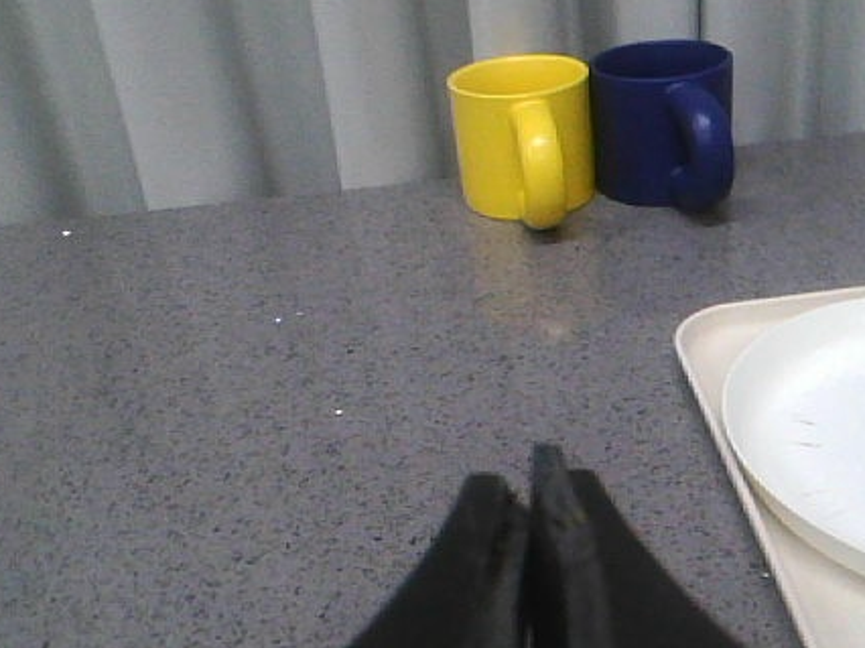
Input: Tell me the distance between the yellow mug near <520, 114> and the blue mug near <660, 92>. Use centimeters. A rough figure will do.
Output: 8 cm
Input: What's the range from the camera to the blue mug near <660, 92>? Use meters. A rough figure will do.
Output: 0.58 m
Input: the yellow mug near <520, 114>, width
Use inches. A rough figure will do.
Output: 3 in
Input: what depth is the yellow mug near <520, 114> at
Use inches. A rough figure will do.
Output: 22 in
